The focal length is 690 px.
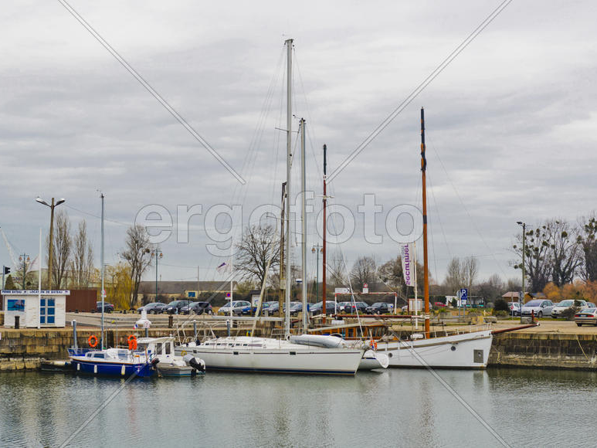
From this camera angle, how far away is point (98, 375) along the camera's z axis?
39209mm

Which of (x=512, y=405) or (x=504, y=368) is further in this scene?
(x=504, y=368)

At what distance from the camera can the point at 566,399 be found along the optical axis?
108ft

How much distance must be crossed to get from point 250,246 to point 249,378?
39.2 meters

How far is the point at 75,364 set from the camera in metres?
39.6

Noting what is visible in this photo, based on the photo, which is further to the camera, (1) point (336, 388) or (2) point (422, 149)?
(2) point (422, 149)

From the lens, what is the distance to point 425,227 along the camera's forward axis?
1853 inches

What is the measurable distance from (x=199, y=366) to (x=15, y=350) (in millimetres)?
11138

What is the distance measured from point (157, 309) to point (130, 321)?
17820mm

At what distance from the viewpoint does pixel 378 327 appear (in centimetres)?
4772

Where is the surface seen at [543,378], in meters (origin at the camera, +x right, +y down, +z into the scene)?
(13.79, 8.73, 39.23)

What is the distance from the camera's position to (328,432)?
26.9 metres

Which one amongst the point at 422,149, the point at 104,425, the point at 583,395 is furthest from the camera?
the point at 422,149

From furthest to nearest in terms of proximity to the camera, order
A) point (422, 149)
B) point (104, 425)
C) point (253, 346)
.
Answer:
point (422, 149) → point (253, 346) → point (104, 425)

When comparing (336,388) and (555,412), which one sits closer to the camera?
(555,412)

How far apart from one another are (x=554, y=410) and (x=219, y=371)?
19.6 m

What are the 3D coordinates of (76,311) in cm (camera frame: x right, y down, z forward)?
(-2272, 896, 7011)

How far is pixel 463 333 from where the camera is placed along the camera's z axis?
44.0 metres

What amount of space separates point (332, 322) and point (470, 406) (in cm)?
1801

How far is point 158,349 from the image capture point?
4186cm

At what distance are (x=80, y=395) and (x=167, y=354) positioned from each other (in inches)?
362

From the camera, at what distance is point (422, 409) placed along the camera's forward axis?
3107 centimetres

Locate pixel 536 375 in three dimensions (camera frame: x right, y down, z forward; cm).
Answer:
(1380, 881, 4039)
